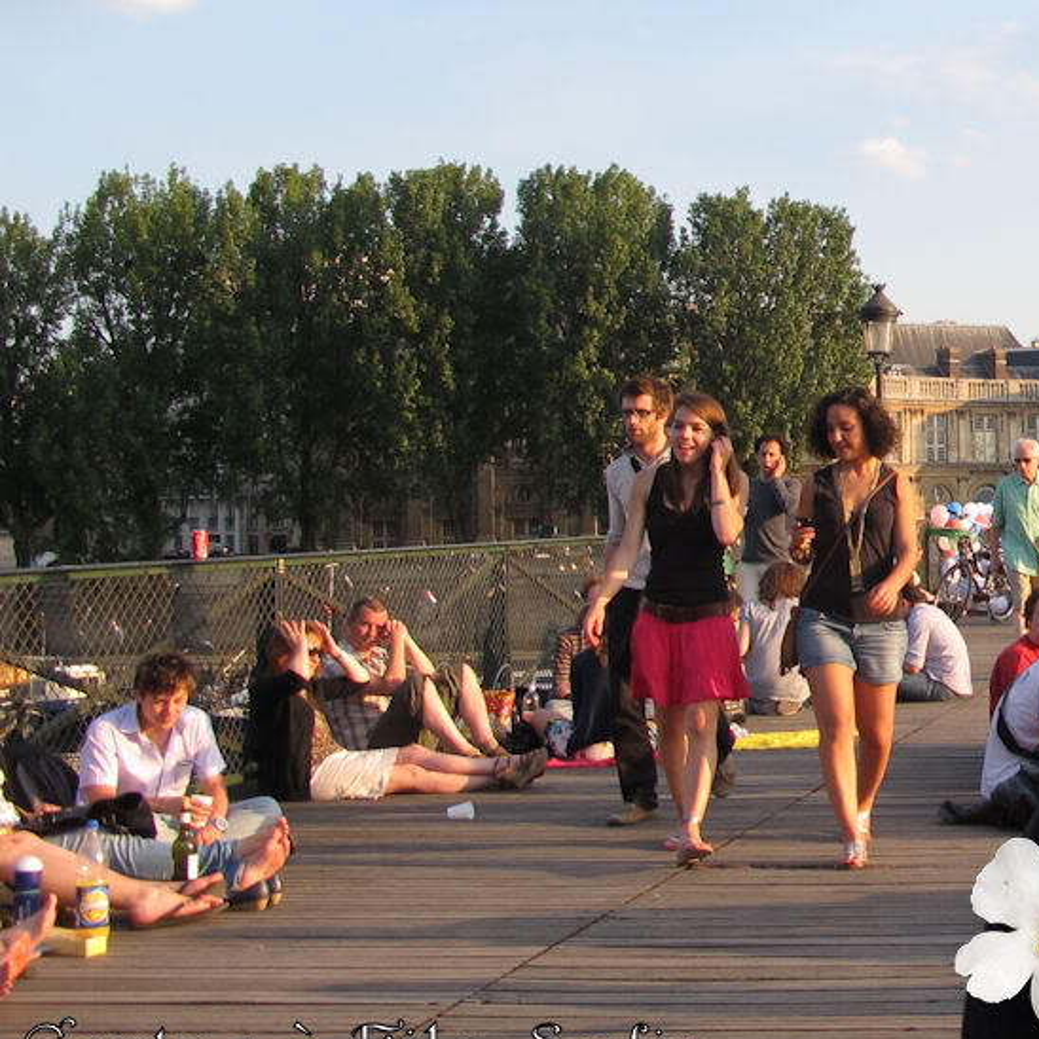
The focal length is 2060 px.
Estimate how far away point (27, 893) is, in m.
6.953
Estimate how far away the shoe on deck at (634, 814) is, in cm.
965.6
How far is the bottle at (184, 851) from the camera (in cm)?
776.2
